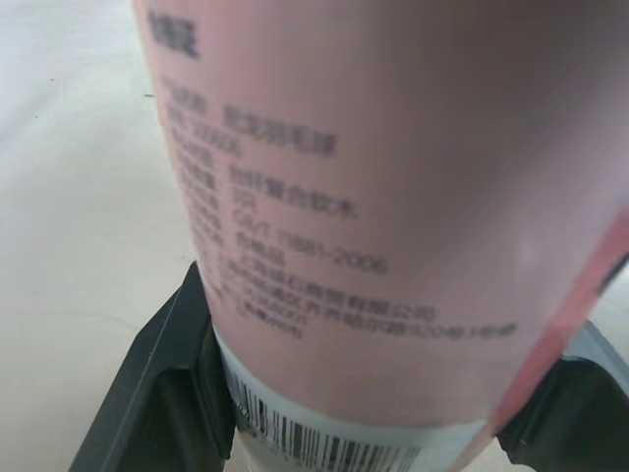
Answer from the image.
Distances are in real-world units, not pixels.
The point at (324, 182) to the point at (542, 458), how far?
6 centimeters

Is it the point at (542, 458) or the point at (404, 131) that's closer to the camera?
the point at (404, 131)

Tell me how far into the scene the point at (324, 182) sits, measured from the camera.
4 centimeters

For this image, determine the depth of the point at (405, 67).
4 centimeters

quick check: the point at (220, 106) or the point at (11, 135) closer to cam?
the point at (220, 106)

Camera-to-point at (512, 174) range?
4 centimeters

